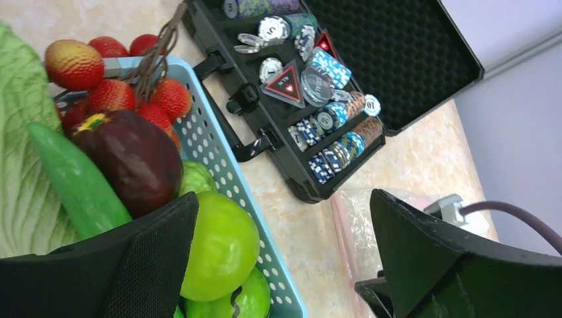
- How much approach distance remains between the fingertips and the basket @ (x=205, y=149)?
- 4.9 in.
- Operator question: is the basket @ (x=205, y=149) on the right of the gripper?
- No.
